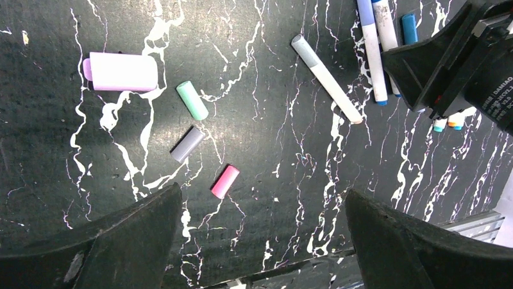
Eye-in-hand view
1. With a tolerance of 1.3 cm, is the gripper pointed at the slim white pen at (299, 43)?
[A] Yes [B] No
B
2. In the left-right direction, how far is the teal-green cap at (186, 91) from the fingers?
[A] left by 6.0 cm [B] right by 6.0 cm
A
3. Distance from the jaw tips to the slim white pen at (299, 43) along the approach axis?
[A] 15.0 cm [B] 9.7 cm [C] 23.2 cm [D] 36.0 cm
A
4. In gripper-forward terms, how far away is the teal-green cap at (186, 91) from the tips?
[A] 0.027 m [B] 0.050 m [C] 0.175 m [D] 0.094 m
D
